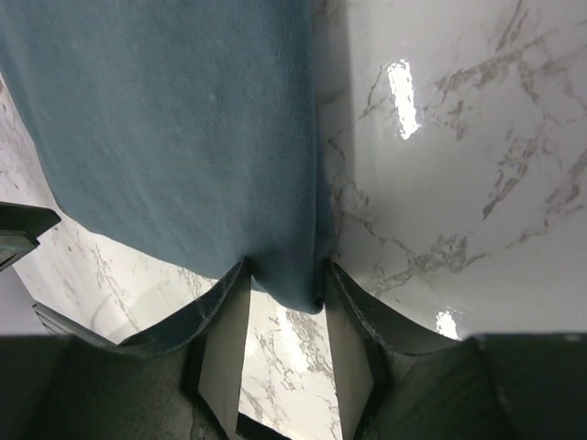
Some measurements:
Question: What's the depth of the point at (282, 166) in this frame?
Answer: 12.3 centimeters

Question: Depth of the point at (325, 423) from the viewer?
Answer: 21.3 centimeters

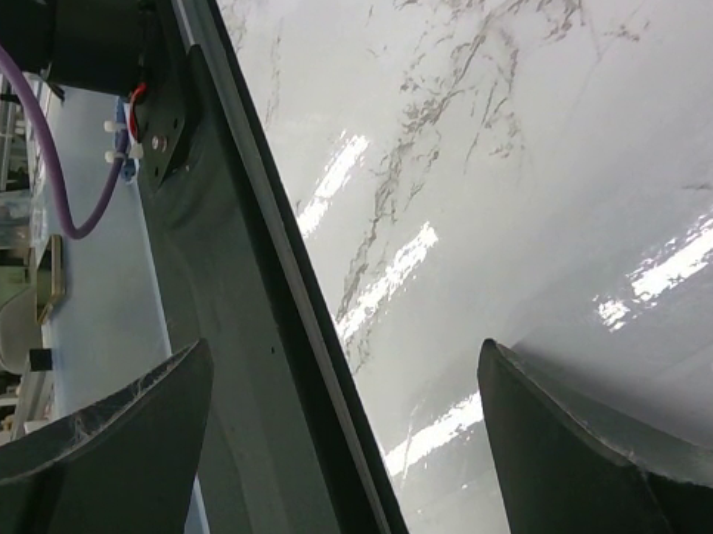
Question: What's the depth of the point at (582, 19) in this frame?
Answer: 13.4 centimeters

Question: Depth of the point at (605, 440) from the viewer?
Answer: 8.4 centimeters

